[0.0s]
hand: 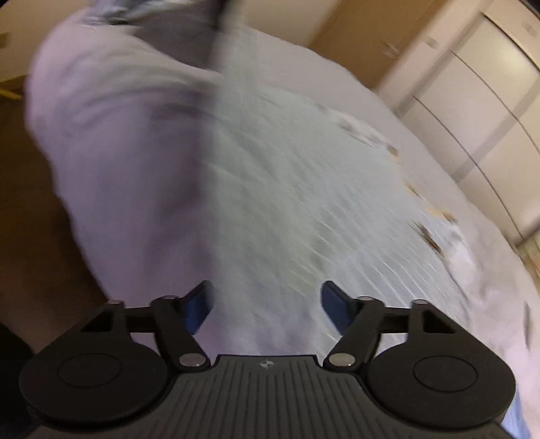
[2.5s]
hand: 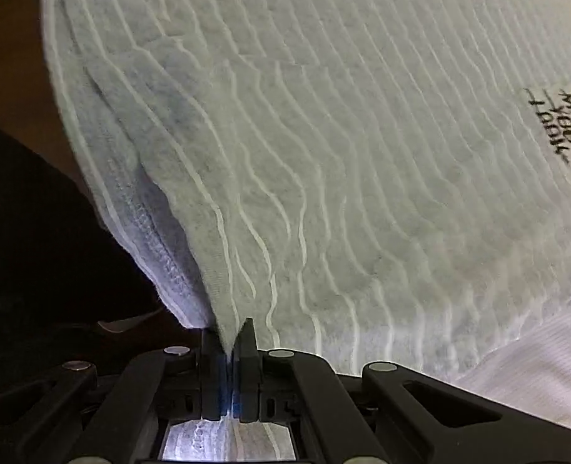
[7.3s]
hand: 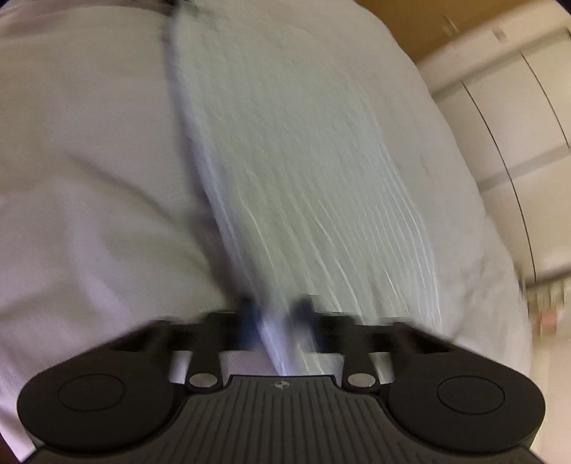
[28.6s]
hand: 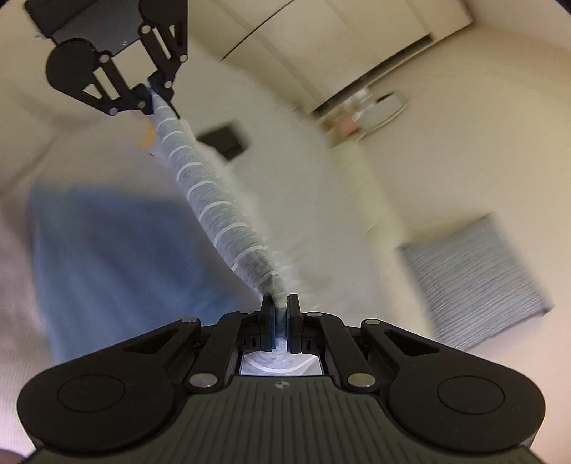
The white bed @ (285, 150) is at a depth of 718 millimetres.
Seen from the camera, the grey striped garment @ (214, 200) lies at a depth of 142 millimetres.
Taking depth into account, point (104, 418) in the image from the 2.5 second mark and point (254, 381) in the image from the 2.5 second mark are 43 millimetres apart.
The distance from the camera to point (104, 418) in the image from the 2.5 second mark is 67 millimetres.
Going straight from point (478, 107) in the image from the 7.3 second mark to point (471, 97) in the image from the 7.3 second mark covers 81 millimetres.
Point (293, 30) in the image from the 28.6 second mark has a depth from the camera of 1567 millimetres.
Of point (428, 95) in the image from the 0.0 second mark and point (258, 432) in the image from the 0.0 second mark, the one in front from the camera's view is point (258, 432) in the image from the 0.0 second mark.
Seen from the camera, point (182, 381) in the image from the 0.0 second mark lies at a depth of 47 millimetres.
